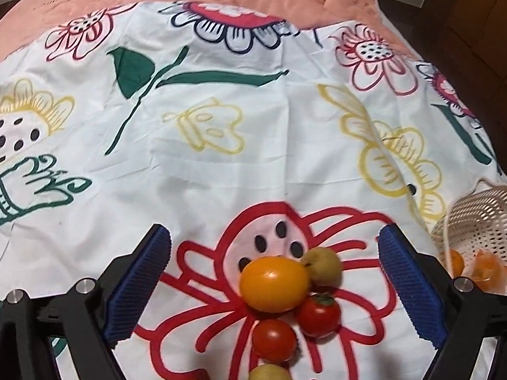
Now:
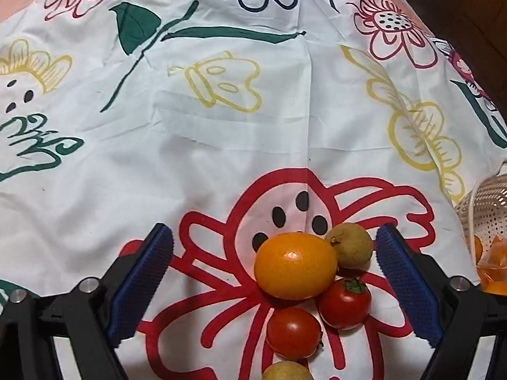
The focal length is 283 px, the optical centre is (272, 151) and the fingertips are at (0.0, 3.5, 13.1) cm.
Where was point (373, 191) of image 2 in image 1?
[344, 218]
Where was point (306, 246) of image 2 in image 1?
[282, 267]
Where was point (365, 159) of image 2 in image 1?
[337, 190]
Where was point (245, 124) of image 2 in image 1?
[230, 165]
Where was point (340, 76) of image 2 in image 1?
[316, 115]
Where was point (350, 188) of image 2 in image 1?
[323, 216]
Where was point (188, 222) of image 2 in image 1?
[183, 249]
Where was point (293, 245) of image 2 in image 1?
[271, 265]
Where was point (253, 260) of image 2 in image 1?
[238, 279]
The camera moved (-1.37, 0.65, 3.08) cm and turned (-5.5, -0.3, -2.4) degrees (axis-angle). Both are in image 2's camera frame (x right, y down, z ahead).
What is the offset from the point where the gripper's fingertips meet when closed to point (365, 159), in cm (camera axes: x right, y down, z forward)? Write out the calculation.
In image 1: (337, 190)
Lens distortion: too large to triangulate
Depth: about 19.4 cm
Right of the camera: about 6.6 cm
Down from the camera: about 0.6 cm
From the fingertips = (right, down, depth) - fingertips = (6.6, 0.6, 19.4) - (0.0, 3.5, 13.1) = (6.6, -2.9, 6.3) cm
Between the fingers? no
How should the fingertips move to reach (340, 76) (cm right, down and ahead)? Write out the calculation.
In image 1: (316, 115)
Lens distortion: too large to triangulate
Depth: about 23.9 cm
Right of the camera: about 6.0 cm
Down from the camera: about -6.6 cm
From the fingertips = (right, down, depth) - fingertips = (6.0, -6.6, 23.9) - (0.0, 3.5, 13.1) = (6.0, -10.1, 10.8) cm
Between the fingers? no
